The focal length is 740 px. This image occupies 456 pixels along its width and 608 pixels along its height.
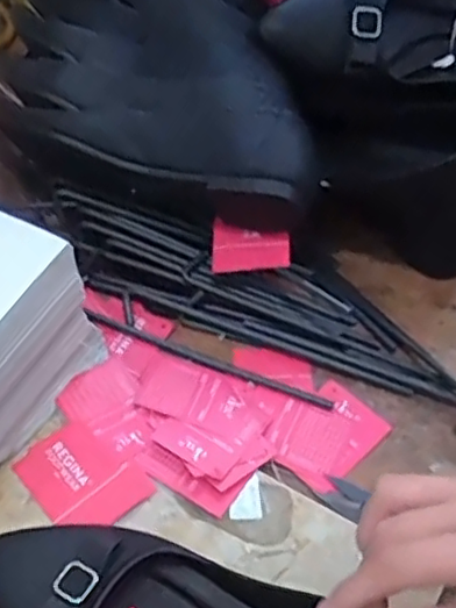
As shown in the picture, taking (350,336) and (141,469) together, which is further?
(350,336)

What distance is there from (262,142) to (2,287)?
0.666ft

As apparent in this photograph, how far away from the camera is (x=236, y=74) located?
0.538m

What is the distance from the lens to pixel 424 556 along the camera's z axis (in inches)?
11.94

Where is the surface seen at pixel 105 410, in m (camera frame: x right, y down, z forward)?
(-0.083, 0.072, 0.493)

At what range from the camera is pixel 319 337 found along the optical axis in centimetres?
55.3

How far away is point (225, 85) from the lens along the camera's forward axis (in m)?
0.537

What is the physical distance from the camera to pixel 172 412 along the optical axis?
0.495m

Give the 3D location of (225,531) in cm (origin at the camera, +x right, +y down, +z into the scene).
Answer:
(-0.2, 14.1, 45.1)

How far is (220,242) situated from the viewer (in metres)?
0.556

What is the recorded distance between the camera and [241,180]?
51.3cm

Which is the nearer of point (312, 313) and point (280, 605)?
point (280, 605)

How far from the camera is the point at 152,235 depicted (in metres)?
0.577

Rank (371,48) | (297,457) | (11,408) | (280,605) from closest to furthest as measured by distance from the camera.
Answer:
(280,605), (11,408), (297,457), (371,48)

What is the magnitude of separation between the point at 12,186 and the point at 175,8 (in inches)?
7.97

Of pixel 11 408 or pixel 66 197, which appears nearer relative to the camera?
pixel 11 408

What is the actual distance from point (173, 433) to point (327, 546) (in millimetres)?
121

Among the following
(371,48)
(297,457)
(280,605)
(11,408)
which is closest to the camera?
(280,605)

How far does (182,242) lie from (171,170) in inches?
2.78

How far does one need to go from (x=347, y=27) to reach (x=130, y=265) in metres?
0.227

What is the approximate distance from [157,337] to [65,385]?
0.079 m

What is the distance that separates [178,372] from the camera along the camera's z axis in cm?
52.6

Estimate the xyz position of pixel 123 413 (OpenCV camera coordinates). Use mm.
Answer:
(-70, 73, 492)
